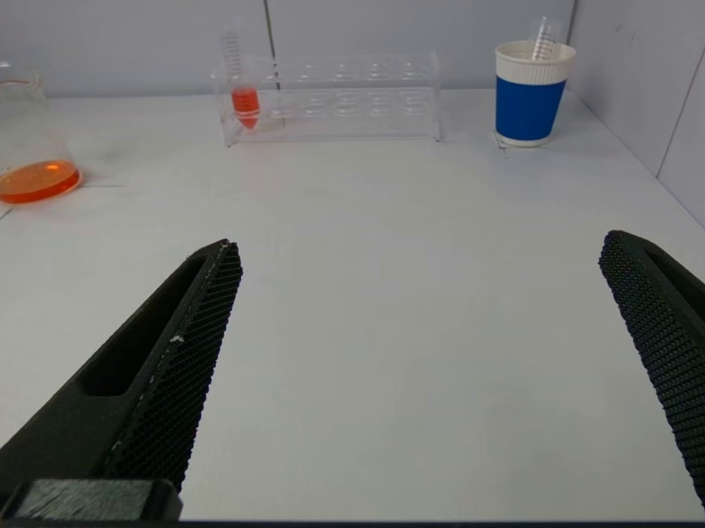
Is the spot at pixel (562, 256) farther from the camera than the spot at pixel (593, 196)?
nope
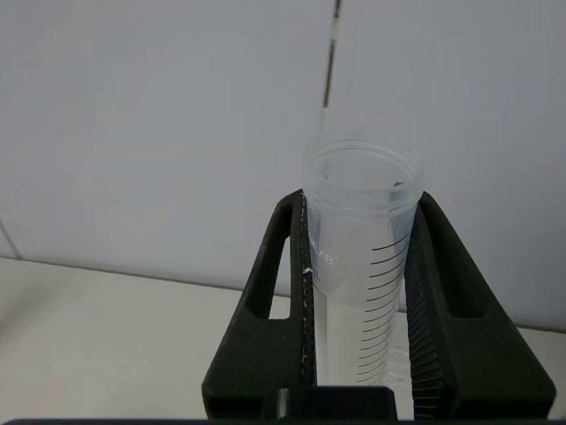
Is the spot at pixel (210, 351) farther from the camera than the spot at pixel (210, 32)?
yep
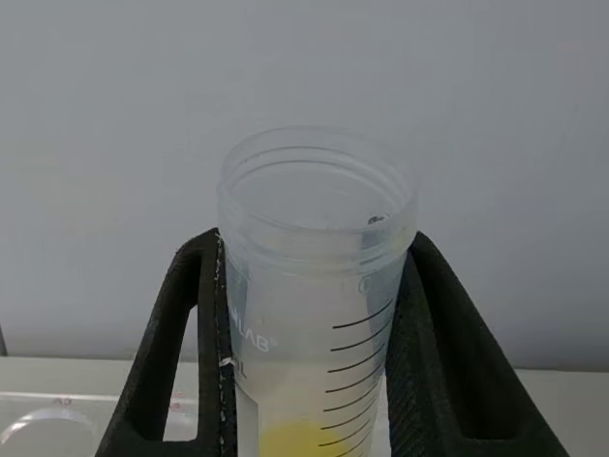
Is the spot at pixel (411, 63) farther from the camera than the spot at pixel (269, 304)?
yep
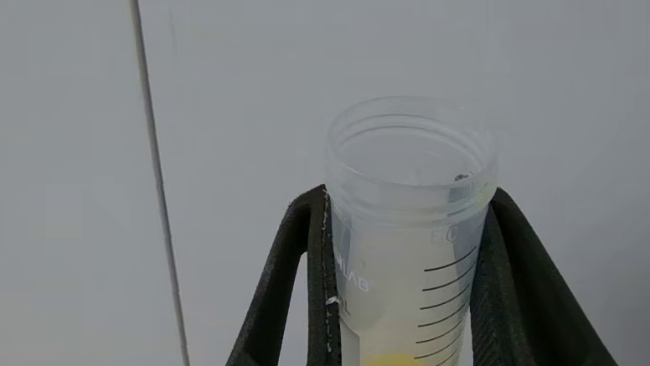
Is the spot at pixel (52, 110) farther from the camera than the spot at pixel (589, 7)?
yep
